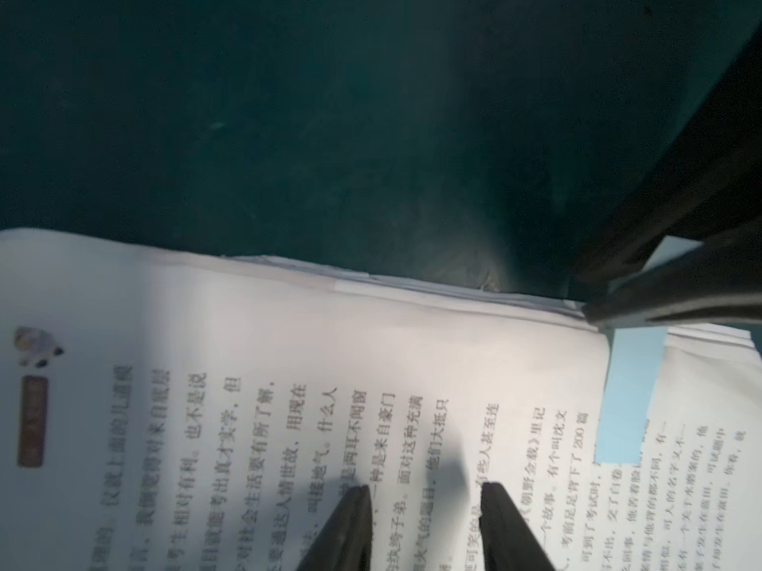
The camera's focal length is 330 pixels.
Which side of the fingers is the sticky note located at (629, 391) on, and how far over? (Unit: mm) 72 mm to the right
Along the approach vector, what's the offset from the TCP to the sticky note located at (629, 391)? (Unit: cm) 2.7 cm
